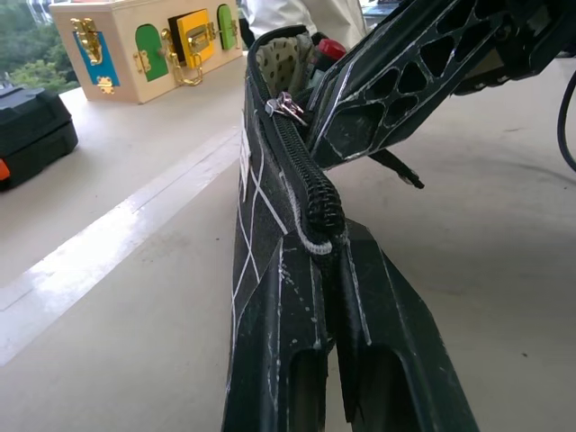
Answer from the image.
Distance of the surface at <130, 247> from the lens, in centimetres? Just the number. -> 23.4
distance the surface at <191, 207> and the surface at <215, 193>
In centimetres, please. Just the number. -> 2.3
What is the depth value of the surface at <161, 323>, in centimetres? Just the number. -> 18.2
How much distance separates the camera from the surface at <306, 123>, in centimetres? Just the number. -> 10.9
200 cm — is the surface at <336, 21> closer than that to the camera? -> yes
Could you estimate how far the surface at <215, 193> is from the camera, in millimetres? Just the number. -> 279
